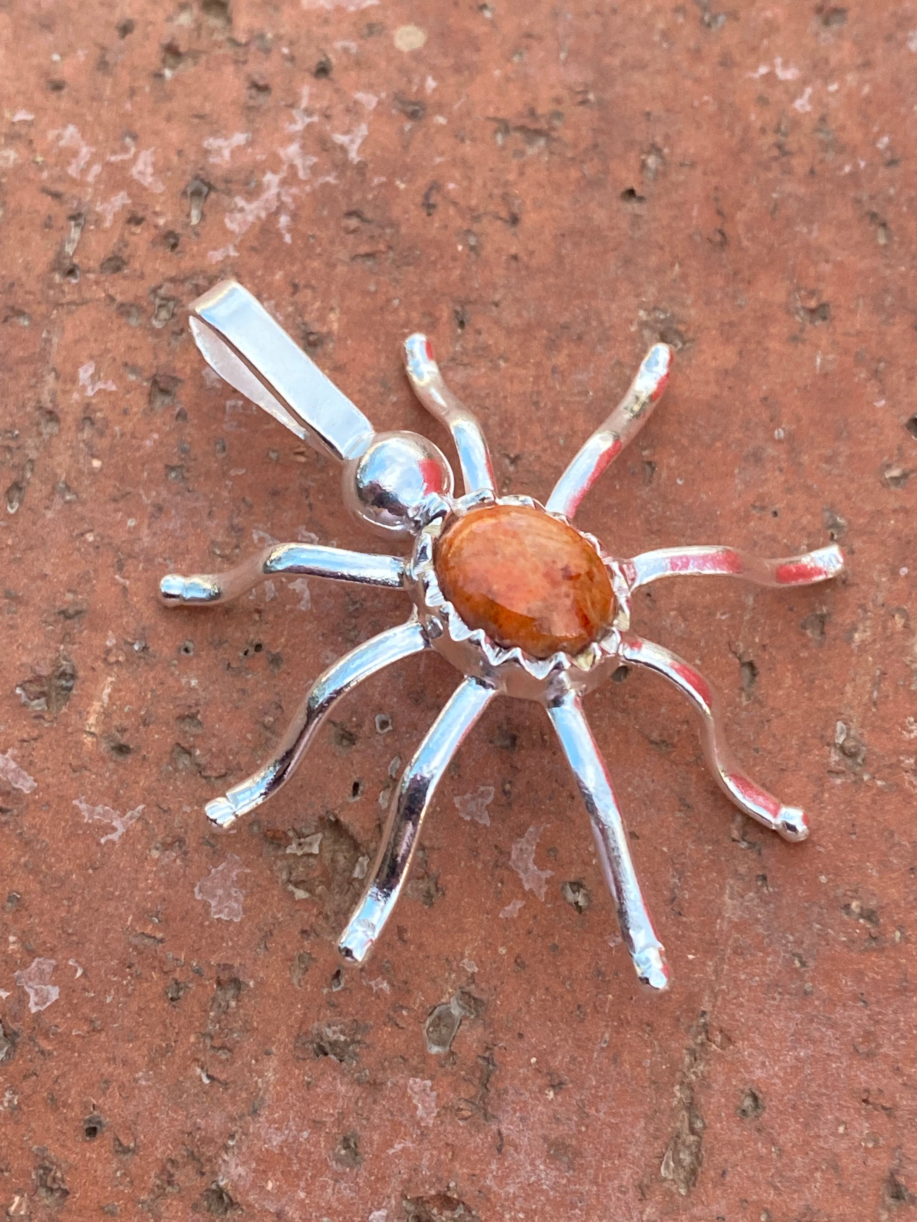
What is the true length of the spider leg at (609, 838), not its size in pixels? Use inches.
0.6 in
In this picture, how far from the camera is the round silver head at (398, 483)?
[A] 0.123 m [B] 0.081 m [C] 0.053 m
[B] 0.081 m
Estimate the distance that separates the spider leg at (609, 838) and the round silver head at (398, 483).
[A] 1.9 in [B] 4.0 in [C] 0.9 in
[C] 0.9 in
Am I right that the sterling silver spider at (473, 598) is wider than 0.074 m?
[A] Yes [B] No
[B] No
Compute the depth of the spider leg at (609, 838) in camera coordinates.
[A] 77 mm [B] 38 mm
[A] 77 mm
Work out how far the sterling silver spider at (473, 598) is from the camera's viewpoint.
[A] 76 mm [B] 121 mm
[A] 76 mm
